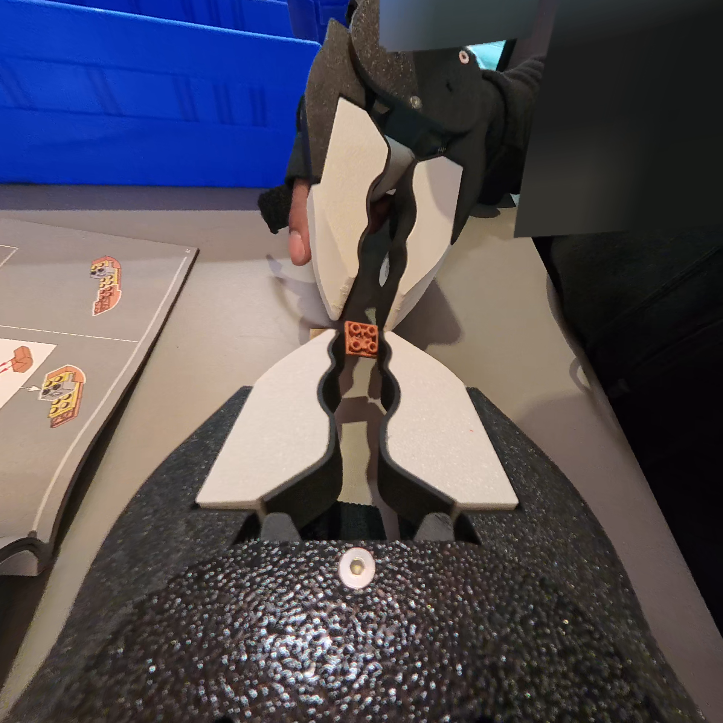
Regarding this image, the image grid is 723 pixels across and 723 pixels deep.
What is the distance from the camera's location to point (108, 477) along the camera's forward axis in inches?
5.56

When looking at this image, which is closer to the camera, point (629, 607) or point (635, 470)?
point (629, 607)

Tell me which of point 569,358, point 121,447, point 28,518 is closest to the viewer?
point 28,518

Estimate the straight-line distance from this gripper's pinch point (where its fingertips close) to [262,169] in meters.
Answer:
0.21

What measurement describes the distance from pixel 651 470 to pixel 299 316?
0.800ft

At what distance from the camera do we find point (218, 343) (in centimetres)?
18.7

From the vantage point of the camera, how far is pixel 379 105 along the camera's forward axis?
137mm

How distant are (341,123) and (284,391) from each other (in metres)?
0.12

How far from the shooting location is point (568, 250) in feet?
0.82

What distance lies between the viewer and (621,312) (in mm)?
204

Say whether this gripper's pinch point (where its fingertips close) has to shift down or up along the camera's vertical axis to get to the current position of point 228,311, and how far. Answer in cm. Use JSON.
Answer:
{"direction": "up", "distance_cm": 2.2}

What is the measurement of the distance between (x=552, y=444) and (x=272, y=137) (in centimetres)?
29.8

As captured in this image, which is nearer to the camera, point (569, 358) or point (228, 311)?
point (228, 311)

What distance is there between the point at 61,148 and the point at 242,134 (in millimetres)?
123

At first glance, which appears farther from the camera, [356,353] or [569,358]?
[569,358]

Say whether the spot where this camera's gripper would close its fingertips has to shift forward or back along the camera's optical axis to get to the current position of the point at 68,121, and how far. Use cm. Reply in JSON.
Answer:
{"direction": "forward", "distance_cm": 5.7}

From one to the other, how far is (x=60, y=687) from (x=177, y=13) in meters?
0.48

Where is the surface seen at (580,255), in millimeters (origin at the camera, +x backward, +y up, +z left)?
(-237, 83, -171)

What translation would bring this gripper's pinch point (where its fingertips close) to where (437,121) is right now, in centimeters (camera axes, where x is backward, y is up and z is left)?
(-0.1, 10.3, -3.7)

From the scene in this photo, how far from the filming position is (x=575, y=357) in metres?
0.23

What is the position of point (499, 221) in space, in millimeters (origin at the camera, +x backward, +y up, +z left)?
(-314, 144, -142)

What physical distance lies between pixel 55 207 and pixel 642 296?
0.41m

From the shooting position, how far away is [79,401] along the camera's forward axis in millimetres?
149

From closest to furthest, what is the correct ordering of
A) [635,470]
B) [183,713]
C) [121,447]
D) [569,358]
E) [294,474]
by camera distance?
[183,713], [294,474], [121,447], [635,470], [569,358]

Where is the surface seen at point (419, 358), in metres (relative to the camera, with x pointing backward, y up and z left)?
(-0.107, 0.001, -0.020)

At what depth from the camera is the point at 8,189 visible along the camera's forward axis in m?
0.22

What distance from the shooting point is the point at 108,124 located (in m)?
0.21
